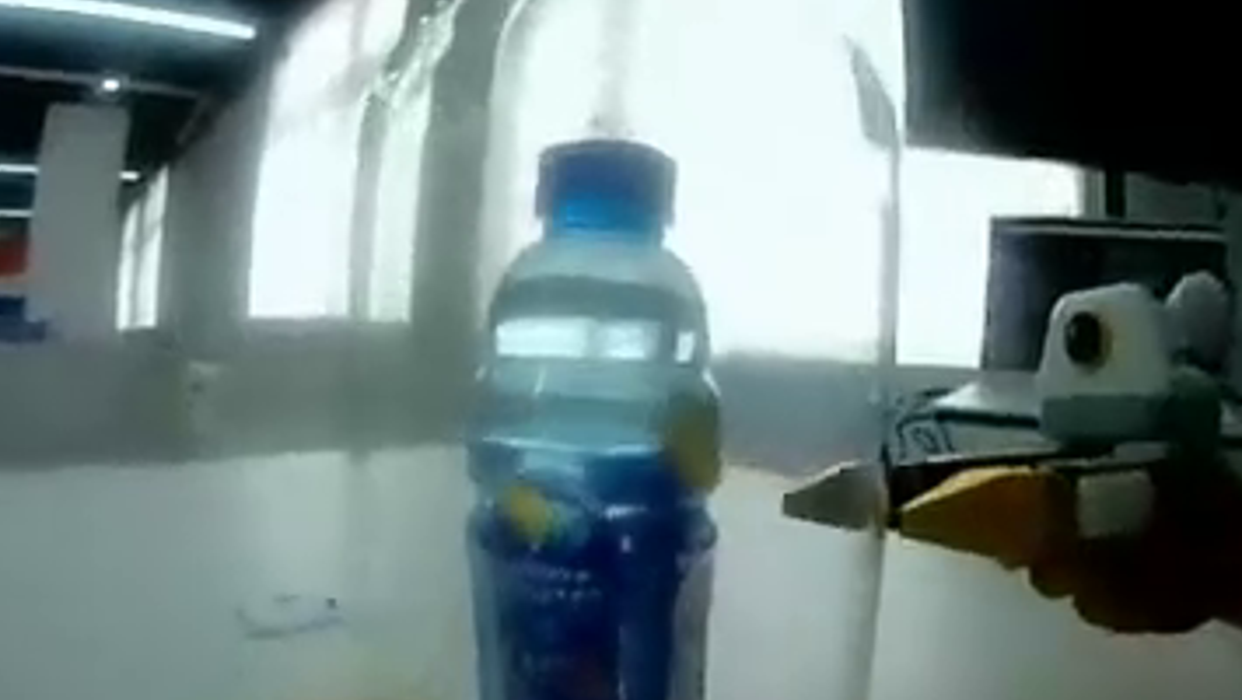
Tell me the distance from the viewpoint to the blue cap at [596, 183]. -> Around 18.7 centimetres.
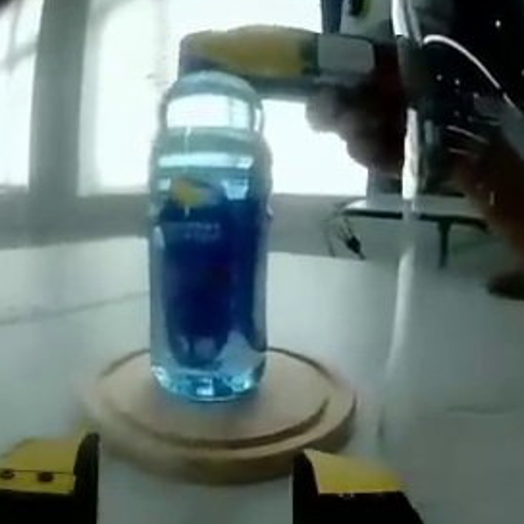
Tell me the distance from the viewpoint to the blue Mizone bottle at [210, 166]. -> Around 19.9 centimetres.
